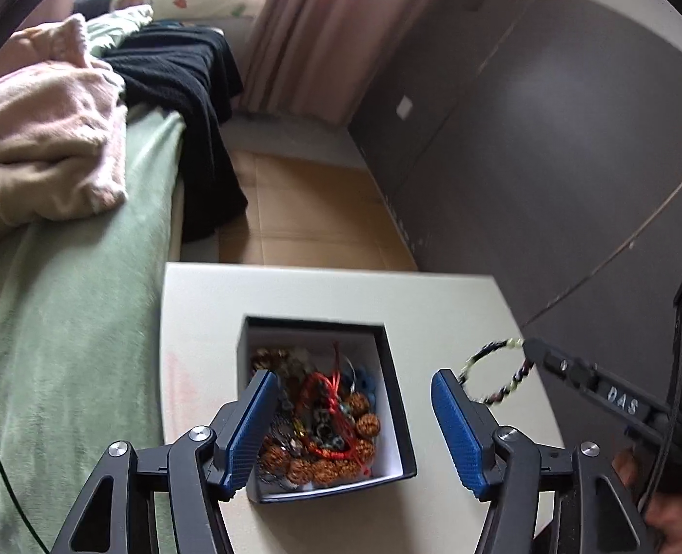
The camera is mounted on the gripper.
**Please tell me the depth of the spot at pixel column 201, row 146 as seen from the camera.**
51.1 centimeters

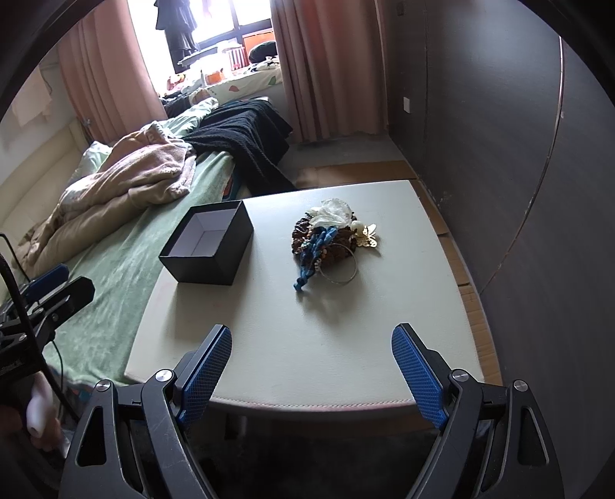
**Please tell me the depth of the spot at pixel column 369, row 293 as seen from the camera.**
26.1 centimeters

